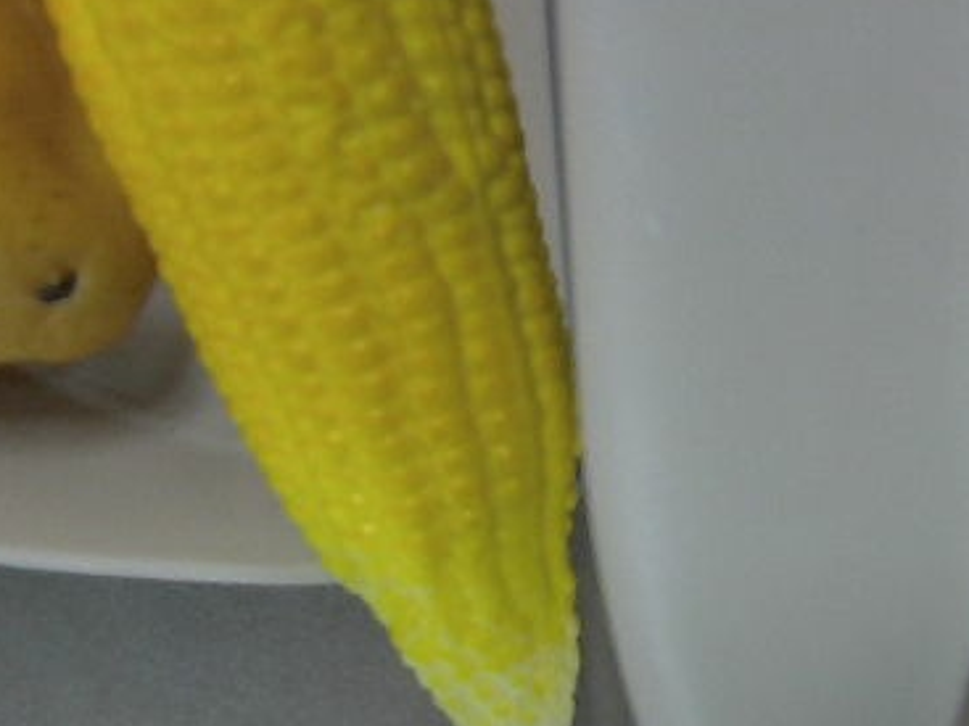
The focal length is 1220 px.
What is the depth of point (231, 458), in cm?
18.7
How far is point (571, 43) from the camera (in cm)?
9.3
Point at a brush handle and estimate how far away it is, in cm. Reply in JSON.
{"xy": [819, 389], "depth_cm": 9.6}
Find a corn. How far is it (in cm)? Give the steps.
Location: (320, 283)
Endpoints: (192, 333), (521, 142)
Span in the image = √((521 - 192)² + (333 - 142)²) = 380 px
Actual span ≈ 4.1 cm
Distance from the camera = focal length × actual span / span in the image = 1220 × 4.1 / 380 = 13.2 cm
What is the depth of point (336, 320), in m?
0.123
